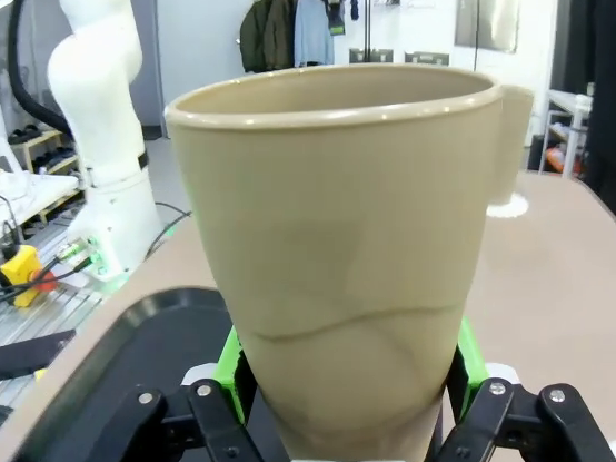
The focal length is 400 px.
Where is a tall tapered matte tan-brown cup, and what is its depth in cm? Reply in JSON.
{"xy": [336, 182], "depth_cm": 6.2}
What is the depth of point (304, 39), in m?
3.476
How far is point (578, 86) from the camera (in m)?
3.389
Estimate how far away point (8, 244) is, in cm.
50.9
